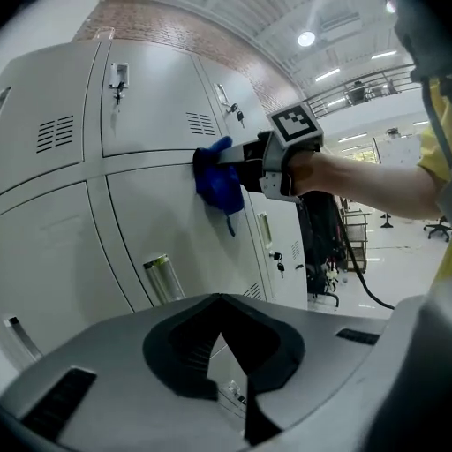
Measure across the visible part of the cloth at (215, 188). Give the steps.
True size ≈ 8.6 cm
Edges: (197, 192), (240, 184)
Apparent size = √((240 − 197)² + (192 − 184)²) = 44 px
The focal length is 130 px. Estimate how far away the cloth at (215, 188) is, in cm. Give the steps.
Distance = focal length × true size ÷ apparent size = 130 × 8.6 ÷ 44 = 25.4 cm
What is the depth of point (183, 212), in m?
0.23
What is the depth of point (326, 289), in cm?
113.8
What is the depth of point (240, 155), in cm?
21.3
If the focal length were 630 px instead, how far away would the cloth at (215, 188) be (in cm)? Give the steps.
Distance = focal length × true size ÷ apparent size = 630 × 8.6 ÷ 44 = 123.1 cm
